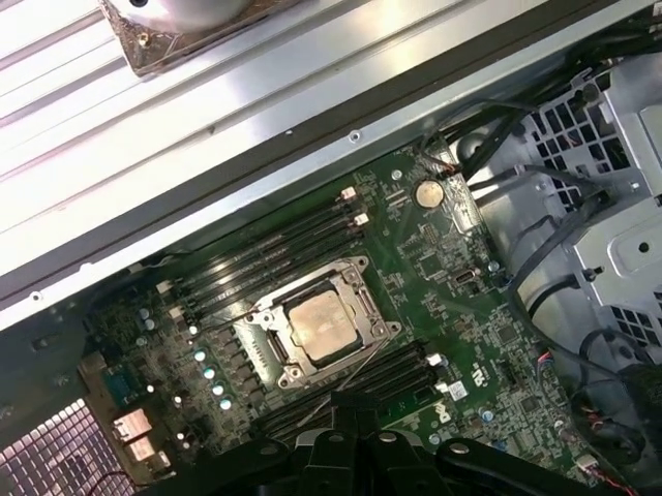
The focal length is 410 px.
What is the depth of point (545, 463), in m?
0.32
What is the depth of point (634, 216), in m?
0.23
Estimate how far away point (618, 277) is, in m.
0.23
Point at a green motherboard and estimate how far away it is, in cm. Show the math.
Pixel: (366, 286)
Opposite edges: (133, 475), (507, 309)
Apparent size = √((507 − 133)² + (475 − 309)²) = 409 px
Real size ≈ 30.1 cm
Depth = focal length × real size ÷ apparent size = 410 × 30.1 ÷ 409 = 30.2 cm
